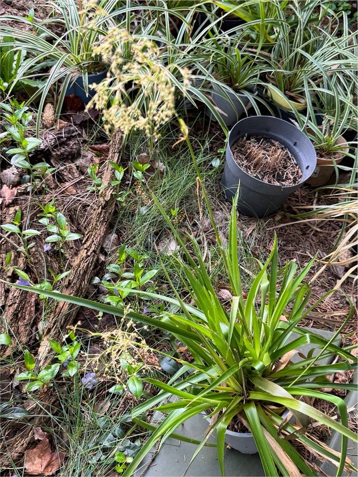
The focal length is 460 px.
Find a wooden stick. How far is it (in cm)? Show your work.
Pixel: (85, 254)
Edges: (41, 365), (121, 133)
Size in pixels = √((121 - 41)² + (365 - 133)²) = 245 px
True size ≈ 40.3 cm
Distance = focal length · true size / size in pixels = 460 · 40.3 / 245 = 75.7 cm
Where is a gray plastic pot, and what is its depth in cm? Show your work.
Pixel: (257, 188)
Edges: (242, 213), (287, 121)
Size in pixels = √((287 - 242)² + (213 - 121)²) = 102 px
True size ≈ 19.6 cm
Distance = focal length · true size / size in pixels = 460 · 19.6 / 102 = 88.4 cm
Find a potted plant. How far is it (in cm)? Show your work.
Pixel: (326, 137)
Edges: (322, 185), (332, 88)
Size in pixels = √((332 - 322)² + (185 - 88)²) = 98 px
True size ≈ 19.6 cm
Distance = focal length · true size / size in pixels = 460 · 19.6 / 98 = 92.0 cm
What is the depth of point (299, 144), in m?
0.89
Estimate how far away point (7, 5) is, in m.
1.00
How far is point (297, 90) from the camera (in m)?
0.96
